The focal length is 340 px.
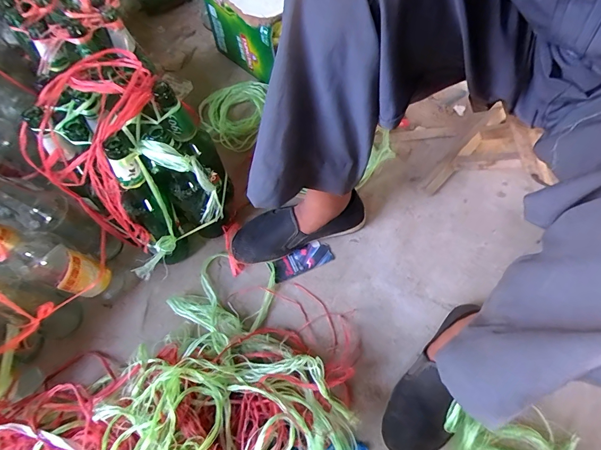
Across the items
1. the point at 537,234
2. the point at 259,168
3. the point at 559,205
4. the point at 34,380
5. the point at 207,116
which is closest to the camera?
the point at 559,205

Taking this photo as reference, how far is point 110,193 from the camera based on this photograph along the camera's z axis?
44.9cm

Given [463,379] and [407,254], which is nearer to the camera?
[463,379]

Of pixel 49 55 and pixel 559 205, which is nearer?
pixel 559 205

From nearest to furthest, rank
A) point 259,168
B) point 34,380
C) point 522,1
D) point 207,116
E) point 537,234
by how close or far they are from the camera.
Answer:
point 522,1 < point 259,168 < point 34,380 < point 537,234 < point 207,116

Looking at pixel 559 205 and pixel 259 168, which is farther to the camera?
pixel 259 168

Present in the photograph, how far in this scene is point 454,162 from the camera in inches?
26.22

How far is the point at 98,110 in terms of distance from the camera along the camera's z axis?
18.48 inches

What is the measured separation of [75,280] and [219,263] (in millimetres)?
217

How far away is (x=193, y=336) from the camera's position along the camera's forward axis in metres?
0.555

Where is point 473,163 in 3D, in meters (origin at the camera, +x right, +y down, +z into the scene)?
(0.324, -0.115, 0.633)

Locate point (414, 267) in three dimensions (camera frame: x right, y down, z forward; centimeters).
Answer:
(20.2, 7.5, 59.8)

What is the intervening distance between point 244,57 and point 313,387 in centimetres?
71.9

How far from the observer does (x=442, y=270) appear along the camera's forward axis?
59.6 cm

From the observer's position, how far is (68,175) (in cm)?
47.6

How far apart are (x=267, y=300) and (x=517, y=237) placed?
18.50 inches

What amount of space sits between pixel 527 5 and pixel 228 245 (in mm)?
500

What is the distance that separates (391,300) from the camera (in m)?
0.573

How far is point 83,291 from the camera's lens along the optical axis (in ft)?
1.692

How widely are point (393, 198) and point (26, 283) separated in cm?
62.2

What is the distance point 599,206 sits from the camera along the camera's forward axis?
0.190 m

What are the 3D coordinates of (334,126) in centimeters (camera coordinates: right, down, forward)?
(3.8, -10.9, 37.3)

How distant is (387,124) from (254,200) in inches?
7.16
